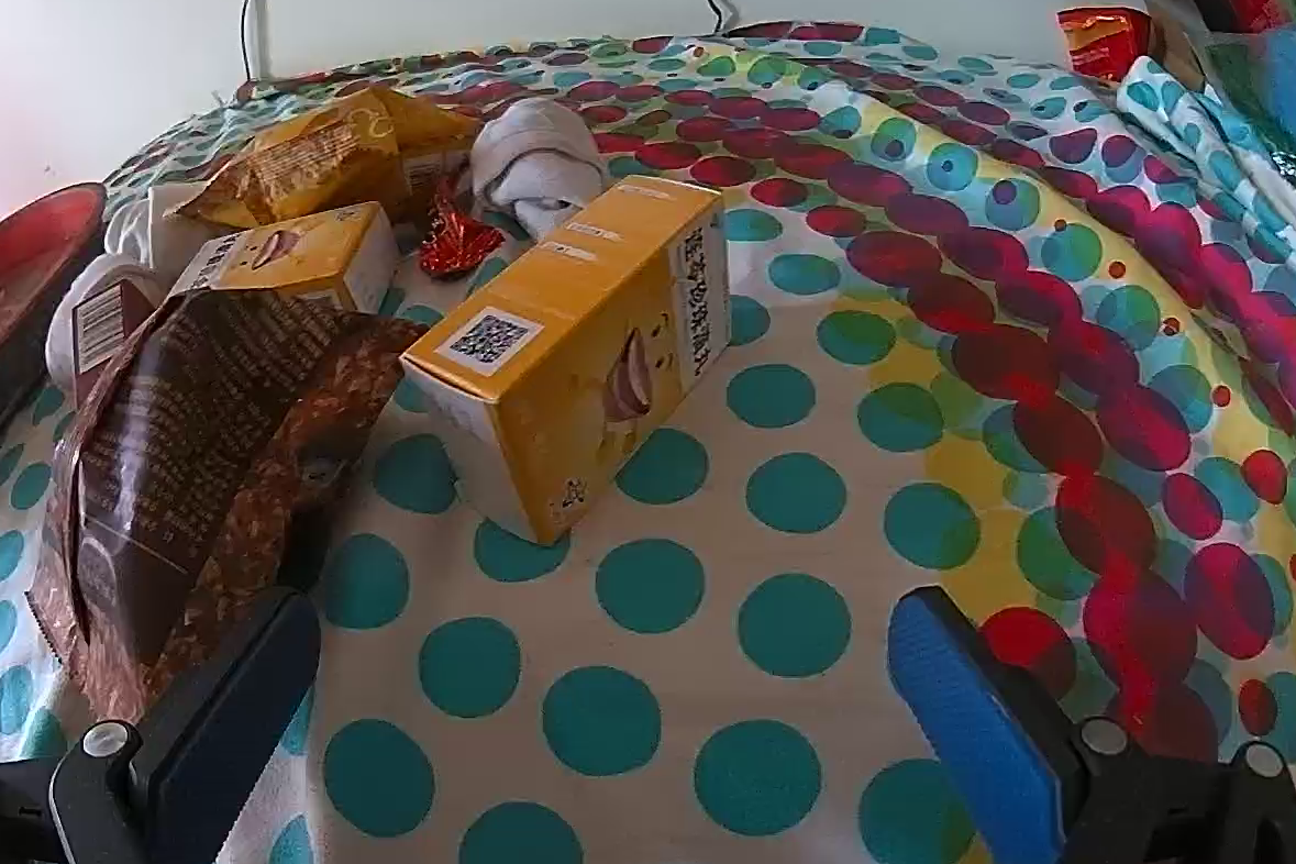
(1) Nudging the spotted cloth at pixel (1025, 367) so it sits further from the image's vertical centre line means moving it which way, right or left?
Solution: right
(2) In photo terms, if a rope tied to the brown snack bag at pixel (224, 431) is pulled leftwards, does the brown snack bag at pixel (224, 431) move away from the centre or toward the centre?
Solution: away from the centre
